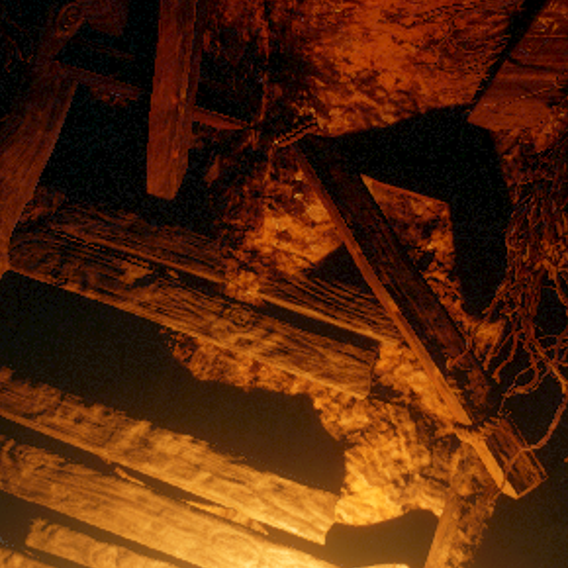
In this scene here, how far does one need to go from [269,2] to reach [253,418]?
6.47ft

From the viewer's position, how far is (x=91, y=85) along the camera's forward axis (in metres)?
3.19

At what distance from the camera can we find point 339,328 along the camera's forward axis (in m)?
3.15

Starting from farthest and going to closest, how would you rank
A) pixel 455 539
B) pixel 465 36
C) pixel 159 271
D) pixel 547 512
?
pixel 159 271 → pixel 547 512 → pixel 455 539 → pixel 465 36

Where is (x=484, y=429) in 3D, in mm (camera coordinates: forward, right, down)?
(2605, 814, 594)

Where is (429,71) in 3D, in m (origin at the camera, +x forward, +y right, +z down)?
(2.68, 0.61, -0.91)

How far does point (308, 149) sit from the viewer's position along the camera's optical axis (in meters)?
2.82

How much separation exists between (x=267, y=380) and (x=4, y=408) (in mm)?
1323

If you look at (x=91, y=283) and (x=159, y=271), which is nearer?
(x=91, y=283)

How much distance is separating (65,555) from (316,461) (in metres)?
1.30

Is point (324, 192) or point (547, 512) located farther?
point (547, 512)

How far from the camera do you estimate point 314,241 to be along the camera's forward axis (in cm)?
315

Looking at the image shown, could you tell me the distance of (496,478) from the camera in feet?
8.86

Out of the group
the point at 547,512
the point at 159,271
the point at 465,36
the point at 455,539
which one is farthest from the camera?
the point at 159,271

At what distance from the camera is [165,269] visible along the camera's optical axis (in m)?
3.39

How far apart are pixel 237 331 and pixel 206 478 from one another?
723mm

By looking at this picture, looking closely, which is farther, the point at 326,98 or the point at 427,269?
the point at 427,269

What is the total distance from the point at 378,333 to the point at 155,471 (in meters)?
1.28

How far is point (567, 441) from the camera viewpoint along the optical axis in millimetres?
3025

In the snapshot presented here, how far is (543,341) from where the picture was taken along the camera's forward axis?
2.83m

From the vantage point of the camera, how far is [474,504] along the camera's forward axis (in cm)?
275

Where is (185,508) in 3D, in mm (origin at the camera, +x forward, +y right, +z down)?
(3025, -485, 1081)

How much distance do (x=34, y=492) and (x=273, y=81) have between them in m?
2.28
